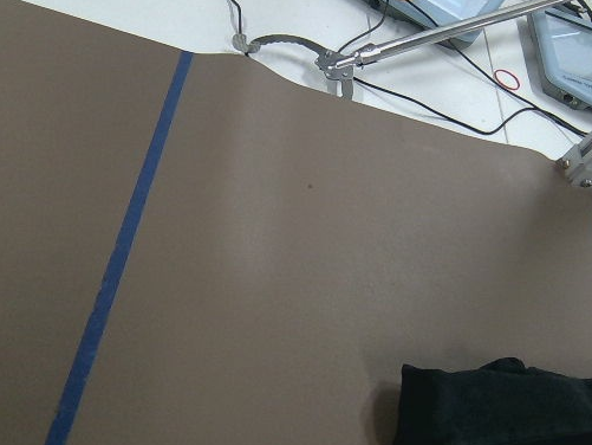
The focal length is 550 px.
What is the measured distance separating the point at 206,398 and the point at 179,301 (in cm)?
6.4

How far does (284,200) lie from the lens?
415 millimetres

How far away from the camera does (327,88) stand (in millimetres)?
683

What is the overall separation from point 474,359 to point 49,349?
0.275 meters

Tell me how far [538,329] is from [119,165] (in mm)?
331

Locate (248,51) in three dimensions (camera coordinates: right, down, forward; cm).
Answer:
(-5.7, -20.6, 67.4)

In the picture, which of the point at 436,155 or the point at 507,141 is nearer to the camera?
the point at 436,155

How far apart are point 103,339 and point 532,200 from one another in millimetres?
385

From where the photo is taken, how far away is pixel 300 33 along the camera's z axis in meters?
0.737

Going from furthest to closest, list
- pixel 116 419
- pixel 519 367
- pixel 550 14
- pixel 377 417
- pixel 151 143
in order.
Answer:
pixel 550 14 > pixel 151 143 > pixel 519 367 > pixel 377 417 > pixel 116 419

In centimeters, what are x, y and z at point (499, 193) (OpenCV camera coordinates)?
(18.0, -2.5, 49.5)

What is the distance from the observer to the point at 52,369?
0.962ft

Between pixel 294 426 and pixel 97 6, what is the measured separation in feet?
1.802

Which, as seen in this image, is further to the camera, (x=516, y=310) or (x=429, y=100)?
(x=429, y=100)

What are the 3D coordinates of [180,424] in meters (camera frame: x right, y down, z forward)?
(-0.064, 0.111, 0.297)

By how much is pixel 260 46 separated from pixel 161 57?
239 mm

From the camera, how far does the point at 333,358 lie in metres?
0.350

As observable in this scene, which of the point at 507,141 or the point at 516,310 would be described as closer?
the point at 516,310

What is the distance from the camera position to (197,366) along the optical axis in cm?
31.9

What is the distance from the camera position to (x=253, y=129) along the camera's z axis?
449 millimetres

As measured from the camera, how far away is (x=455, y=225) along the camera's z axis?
454mm

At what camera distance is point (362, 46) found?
2.323ft

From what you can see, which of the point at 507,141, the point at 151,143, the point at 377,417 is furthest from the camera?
the point at 507,141
